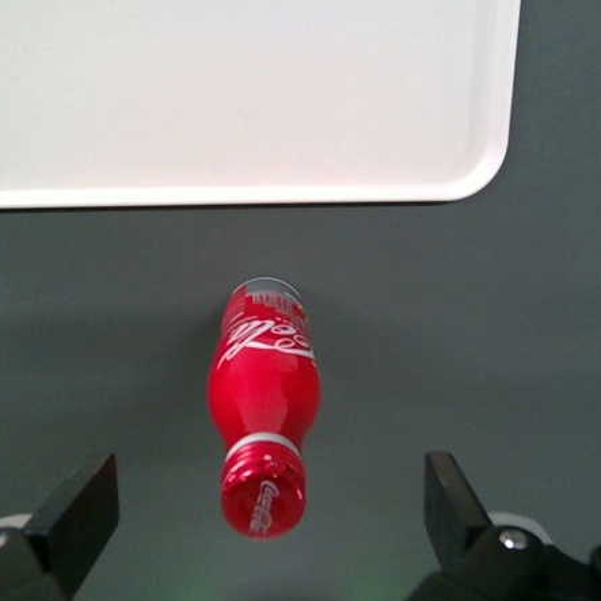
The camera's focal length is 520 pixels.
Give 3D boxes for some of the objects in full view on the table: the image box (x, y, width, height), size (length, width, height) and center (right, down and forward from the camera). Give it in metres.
red coca-cola bottle: [208, 278, 112, 261]; [0.045, 0.042, 0.178]; [-0.019, 0.028, 0.256] m

